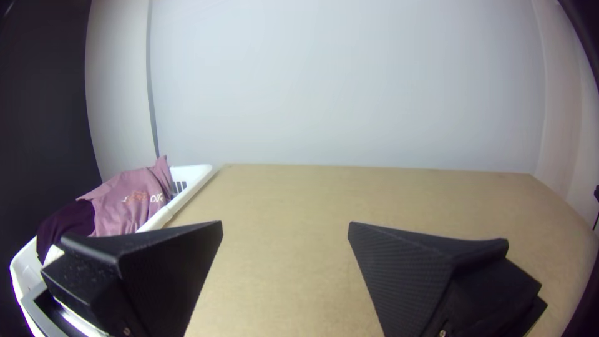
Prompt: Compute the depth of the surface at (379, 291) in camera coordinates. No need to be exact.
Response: 7 cm

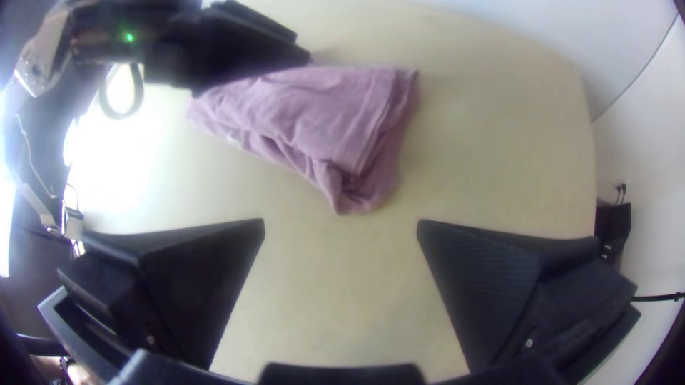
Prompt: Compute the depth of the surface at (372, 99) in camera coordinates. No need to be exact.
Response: 28 cm

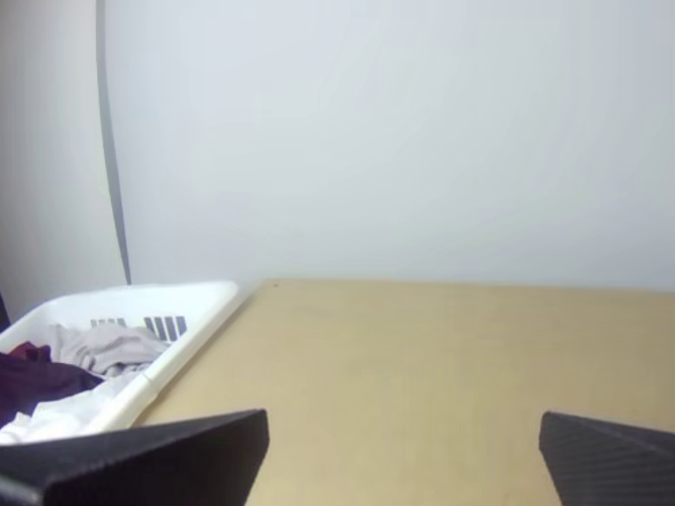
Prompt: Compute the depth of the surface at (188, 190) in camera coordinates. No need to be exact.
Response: 78 cm

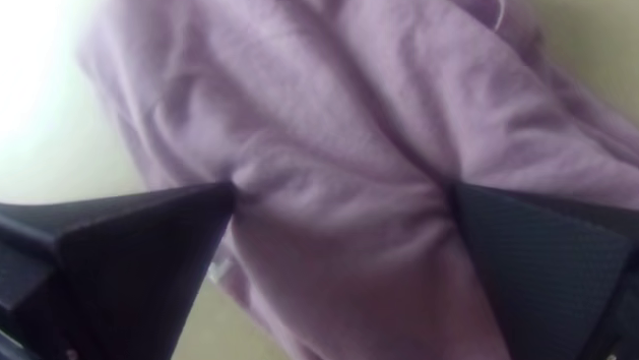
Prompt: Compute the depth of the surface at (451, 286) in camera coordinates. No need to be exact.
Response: 10 cm

